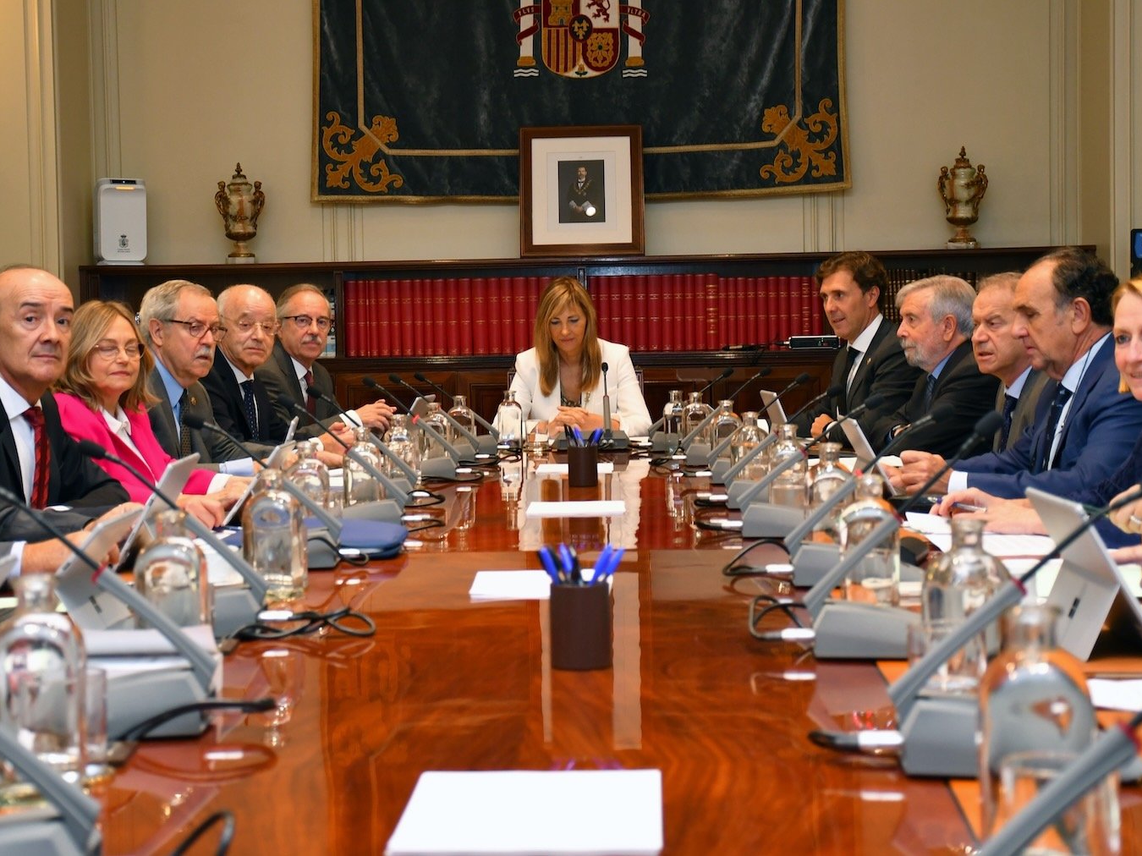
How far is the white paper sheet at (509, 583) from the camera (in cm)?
234.6
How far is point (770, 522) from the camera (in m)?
2.883
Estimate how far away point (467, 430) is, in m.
4.945
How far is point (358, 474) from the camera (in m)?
3.432
